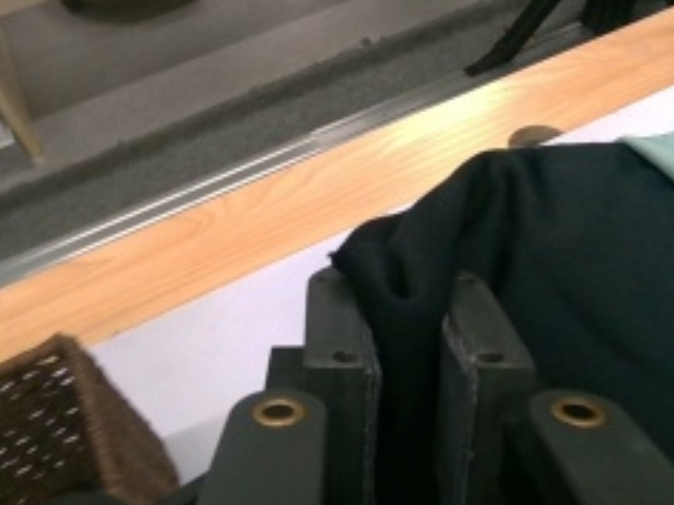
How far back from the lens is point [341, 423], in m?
0.080
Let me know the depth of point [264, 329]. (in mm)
387
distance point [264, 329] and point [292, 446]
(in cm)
32.5
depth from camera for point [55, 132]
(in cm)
146.8
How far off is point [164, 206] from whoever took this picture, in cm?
129.6
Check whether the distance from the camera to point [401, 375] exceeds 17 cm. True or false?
false
